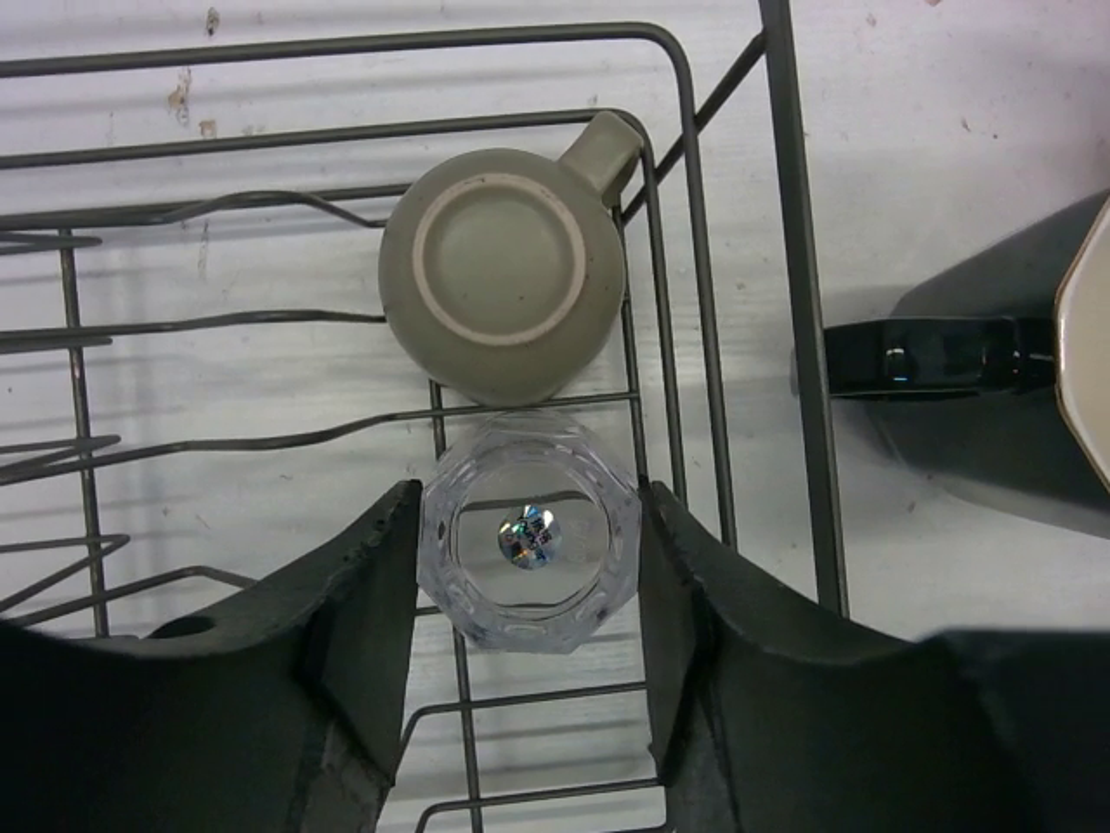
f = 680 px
Prompt: Is the upside-down olive mug at pixel (505, 268) more than 4.1 in in width?
A) No B) Yes
Response: A

Prompt: which is nearer, the rack at pixel (803, 313) or the upside-down olive mug at pixel (505, 268)
A) the rack B) the upside-down olive mug
Response: A

